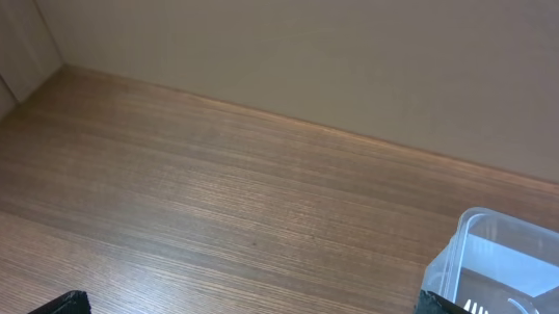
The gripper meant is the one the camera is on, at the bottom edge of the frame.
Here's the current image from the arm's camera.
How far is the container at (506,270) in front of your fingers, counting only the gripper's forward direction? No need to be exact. 19 centimetres.
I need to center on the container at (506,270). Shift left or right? Right.
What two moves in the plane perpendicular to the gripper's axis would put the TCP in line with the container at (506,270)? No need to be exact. 25 centimetres to the right, 15 centimetres down.
